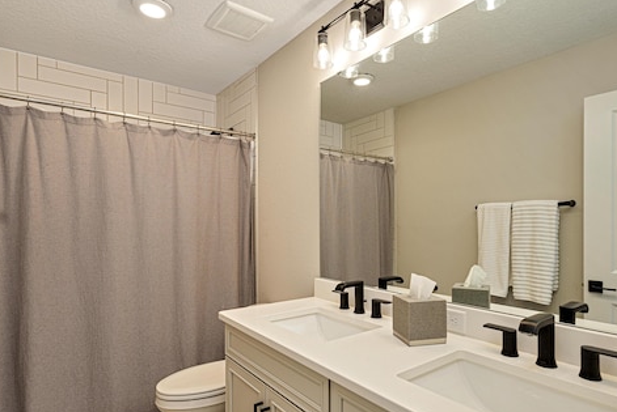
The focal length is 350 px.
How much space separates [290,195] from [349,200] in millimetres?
484

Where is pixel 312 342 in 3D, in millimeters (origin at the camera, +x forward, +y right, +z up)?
(1149, 16, -453)

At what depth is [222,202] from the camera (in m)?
2.40

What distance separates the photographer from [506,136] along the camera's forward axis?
45.5 inches

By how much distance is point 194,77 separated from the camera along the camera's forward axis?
2.67m

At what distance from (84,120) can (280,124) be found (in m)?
1.08

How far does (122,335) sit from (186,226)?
0.71 meters

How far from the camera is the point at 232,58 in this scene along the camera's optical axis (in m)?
2.38

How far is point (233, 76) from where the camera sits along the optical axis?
265 cm

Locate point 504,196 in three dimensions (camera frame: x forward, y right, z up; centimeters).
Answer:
(115, 66, 3)

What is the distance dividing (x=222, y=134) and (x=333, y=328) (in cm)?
153

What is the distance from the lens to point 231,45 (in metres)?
2.22

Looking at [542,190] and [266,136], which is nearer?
[542,190]

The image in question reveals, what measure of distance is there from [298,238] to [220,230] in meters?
0.61

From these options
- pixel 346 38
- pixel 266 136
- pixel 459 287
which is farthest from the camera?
pixel 266 136

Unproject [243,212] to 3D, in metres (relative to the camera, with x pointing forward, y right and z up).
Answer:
(2.46, -0.44, -0.05)

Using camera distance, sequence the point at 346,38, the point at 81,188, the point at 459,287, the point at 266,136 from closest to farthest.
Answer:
the point at 459,287
the point at 346,38
the point at 81,188
the point at 266,136

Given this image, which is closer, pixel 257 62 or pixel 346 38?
pixel 346 38

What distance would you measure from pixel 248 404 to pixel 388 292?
2.39 ft

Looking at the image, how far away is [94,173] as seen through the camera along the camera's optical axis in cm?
206

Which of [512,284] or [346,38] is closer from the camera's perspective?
[512,284]

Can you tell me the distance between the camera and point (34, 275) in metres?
1.84

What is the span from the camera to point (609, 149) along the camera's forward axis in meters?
0.91
